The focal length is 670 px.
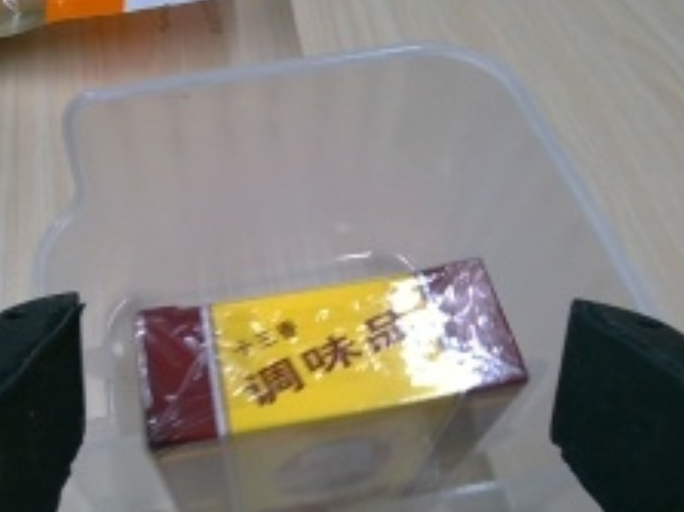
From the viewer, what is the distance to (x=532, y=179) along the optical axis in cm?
18.9

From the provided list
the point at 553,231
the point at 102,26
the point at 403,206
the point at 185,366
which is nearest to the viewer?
the point at 185,366

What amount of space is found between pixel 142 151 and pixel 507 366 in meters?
0.141

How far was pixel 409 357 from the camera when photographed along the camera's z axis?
8.6 centimetres

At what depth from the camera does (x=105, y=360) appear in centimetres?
22.7

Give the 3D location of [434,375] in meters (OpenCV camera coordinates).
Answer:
(0.011, 0.015, 0.085)

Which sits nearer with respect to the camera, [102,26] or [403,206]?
[403,206]

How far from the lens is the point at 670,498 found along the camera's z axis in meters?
0.079

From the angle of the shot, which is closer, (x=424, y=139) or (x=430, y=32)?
(x=424, y=139)

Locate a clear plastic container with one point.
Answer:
(295, 118)

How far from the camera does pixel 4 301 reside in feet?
0.783

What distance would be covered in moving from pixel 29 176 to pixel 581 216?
218 mm

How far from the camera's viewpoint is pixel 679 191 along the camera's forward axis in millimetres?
304

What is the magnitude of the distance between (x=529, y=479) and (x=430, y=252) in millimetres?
106

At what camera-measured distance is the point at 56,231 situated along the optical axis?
0.198m

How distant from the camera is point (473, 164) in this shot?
0.213 meters

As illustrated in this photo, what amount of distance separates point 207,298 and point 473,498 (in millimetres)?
126

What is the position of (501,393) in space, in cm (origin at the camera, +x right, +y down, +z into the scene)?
(2.0, 1.8, 8.7)
